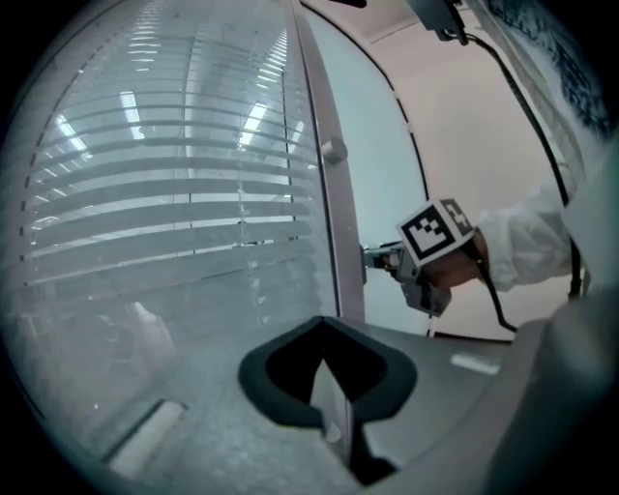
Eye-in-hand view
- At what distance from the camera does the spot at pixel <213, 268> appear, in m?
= 0.109
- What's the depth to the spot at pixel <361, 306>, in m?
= 0.175
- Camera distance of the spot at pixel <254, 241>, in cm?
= 11.4
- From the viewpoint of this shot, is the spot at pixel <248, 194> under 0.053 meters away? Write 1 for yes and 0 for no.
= 0
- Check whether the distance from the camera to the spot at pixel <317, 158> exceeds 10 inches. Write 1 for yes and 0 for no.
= 0
